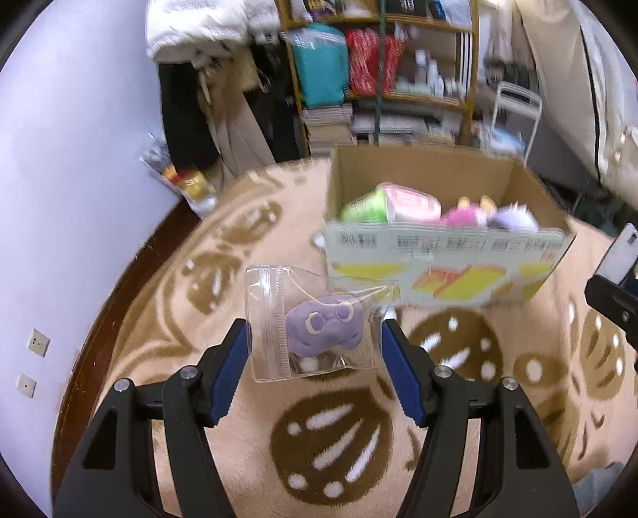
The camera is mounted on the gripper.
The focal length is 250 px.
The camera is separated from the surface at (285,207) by 37 cm.
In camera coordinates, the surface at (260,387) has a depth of 20 cm.
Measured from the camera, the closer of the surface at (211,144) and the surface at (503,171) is the surface at (503,171).
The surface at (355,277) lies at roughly 20 cm from the camera.
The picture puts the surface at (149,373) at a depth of 23 cm.
